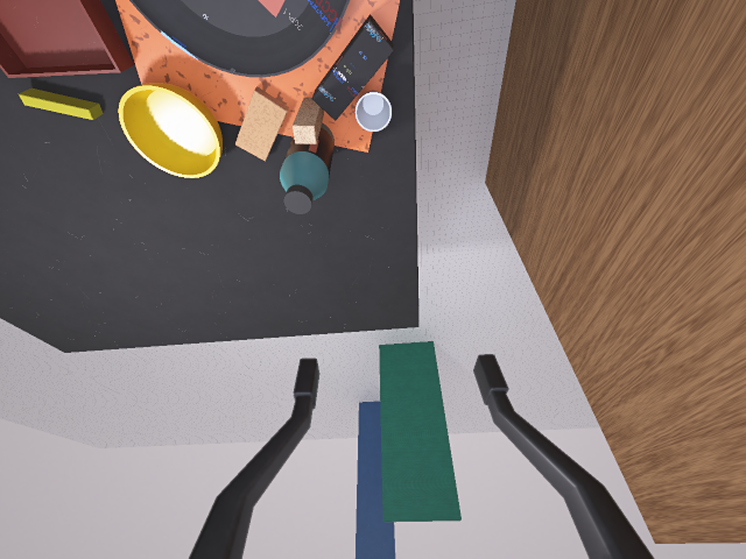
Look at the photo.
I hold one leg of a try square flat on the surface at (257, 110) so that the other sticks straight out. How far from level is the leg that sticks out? 90 deg
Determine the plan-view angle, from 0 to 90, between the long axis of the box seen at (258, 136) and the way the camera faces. 35 deg
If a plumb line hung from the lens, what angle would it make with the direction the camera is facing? 48 deg
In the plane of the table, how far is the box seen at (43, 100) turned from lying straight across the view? 14 deg
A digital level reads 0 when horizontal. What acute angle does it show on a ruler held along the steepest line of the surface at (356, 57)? 0 deg
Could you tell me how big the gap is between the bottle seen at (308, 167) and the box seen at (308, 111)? 0.8 cm
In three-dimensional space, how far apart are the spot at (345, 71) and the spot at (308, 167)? 11.6 cm
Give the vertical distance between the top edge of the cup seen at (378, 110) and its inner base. 3.1 cm
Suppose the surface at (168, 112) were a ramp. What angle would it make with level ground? 0 deg
